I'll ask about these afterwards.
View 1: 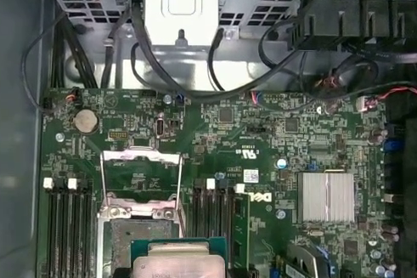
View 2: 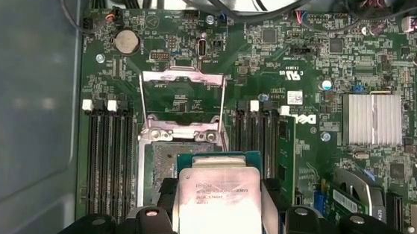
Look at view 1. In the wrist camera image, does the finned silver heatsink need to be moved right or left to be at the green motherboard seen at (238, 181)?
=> Left
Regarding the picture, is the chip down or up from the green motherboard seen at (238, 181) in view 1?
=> Up
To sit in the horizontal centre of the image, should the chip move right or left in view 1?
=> Left
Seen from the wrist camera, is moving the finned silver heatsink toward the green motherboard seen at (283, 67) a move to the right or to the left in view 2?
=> Left
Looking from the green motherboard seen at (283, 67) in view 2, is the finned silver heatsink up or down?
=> Down
